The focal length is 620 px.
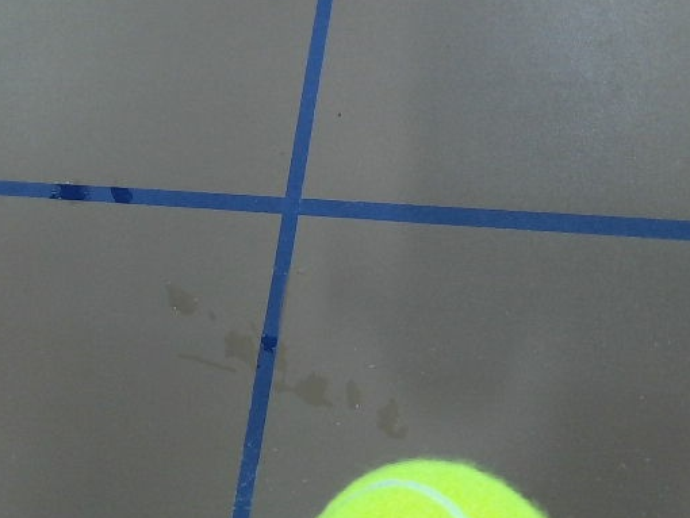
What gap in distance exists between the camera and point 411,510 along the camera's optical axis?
142 millimetres

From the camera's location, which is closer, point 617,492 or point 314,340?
point 617,492

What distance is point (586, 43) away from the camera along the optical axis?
33.6cm

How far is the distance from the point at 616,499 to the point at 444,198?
0.568ft

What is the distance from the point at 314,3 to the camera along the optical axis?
0.388 metres

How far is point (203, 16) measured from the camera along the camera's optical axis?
1.343 feet

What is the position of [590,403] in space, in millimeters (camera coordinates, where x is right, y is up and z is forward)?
(121, -71, 302)

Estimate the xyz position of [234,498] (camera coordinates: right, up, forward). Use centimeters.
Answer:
(-5.9, -13.0, 34.3)

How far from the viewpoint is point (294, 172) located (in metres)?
0.370

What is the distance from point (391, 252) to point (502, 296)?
0.213 ft

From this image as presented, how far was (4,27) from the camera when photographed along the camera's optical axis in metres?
0.455

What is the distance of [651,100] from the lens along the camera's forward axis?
32.0cm

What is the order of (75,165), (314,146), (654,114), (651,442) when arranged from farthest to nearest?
(75,165)
(314,146)
(654,114)
(651,442)

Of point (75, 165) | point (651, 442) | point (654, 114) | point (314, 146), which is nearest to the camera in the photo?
point (651, 442)

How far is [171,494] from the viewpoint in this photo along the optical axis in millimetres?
353

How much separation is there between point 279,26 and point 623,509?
332 millimetres

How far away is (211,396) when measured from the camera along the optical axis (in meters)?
0.358

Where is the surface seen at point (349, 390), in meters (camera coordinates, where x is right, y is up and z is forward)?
(0.003, -0.070, 0.336)

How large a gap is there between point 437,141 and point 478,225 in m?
0.054

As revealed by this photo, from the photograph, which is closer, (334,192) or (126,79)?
(334,192)

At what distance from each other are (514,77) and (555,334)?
144 millimetres

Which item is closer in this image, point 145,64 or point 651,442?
point 651,442

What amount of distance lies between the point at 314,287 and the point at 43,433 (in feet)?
0.614
